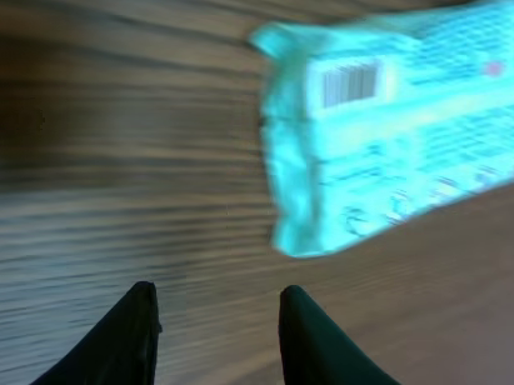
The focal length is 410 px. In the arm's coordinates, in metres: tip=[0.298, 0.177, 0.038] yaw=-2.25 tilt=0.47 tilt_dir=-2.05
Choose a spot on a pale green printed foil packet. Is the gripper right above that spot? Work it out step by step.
Pale green printed foil packet: at (417, 98)
Going straight down, the gripper lands at: (161, 223)
Gap right in the picture: about 0.083 m
Gap up in the picture: about 0.039 m
Picture right, in the arm's axes = (cos(yaw), sin(yaw)) = (cos(-2.25), sin(-2.25)) = (-0.628, -0.778)
Picture up, in the arm's axes = (-sin(yaw), cos(yaw)) = (0.778, -0.628)
Move = gap right * picture right + gap up * picture up = 0.083 * (-0.628, -0.778) + 0.039 * (0.778, -0.628) = (-0.022, -0.089) m
Target = tip + move = (0.298, 0.177) + (-0.022, -0.089) = (0.276, 0.088) m
Distance to move = sqrt((-0.022)^2 + (-0.089)^2) = 0.092 m
Lined up (within 0.02 m)? 0.092 >= 0.02, so no
